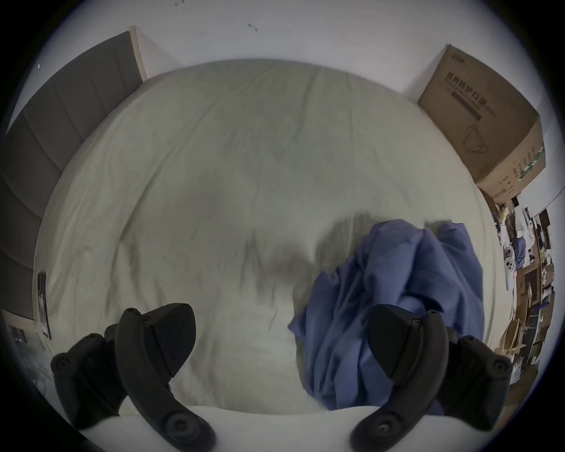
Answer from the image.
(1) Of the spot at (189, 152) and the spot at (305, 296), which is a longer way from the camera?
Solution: The spot at (189, 152)
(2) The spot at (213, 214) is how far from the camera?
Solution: 6.7 inches
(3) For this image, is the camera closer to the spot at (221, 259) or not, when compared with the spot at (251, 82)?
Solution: Yes
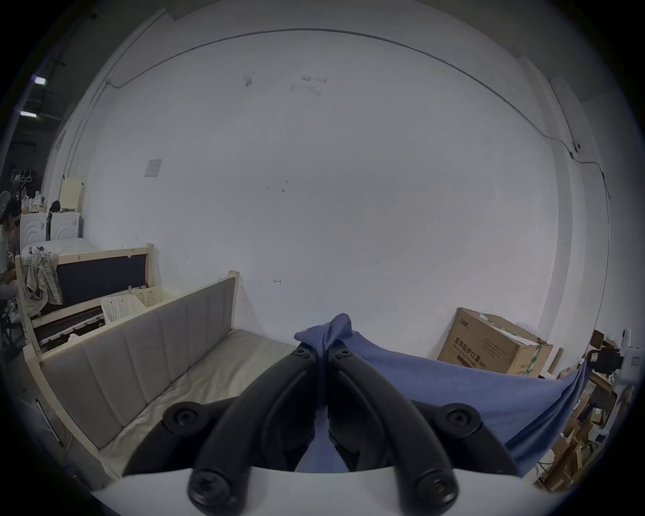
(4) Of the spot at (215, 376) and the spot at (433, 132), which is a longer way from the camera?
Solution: The spot at (433, 132)
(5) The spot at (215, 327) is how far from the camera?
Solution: 35.3 inches
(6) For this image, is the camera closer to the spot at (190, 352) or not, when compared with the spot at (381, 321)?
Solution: Yes
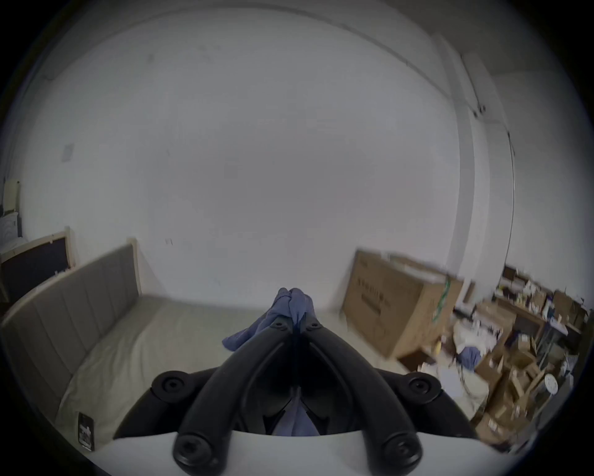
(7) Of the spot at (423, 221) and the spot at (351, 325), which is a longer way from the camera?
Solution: The spot at (423, 221)
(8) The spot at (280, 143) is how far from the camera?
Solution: 36.8 inches
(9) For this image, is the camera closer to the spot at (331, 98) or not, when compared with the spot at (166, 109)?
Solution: No
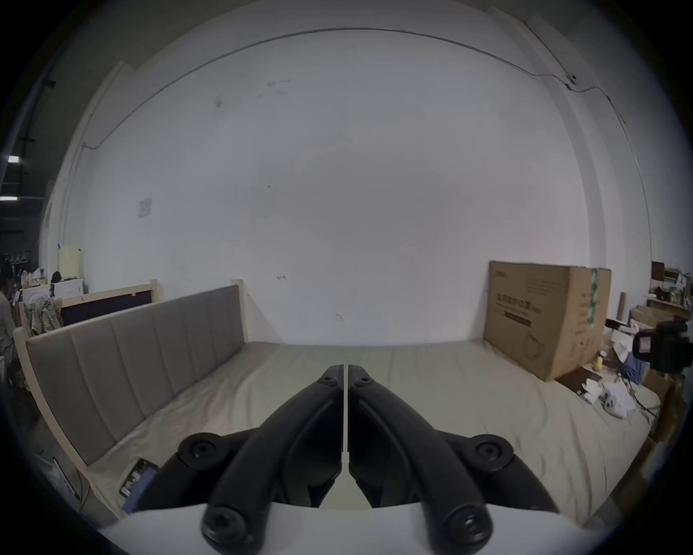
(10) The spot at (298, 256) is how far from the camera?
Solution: 44.2 inches
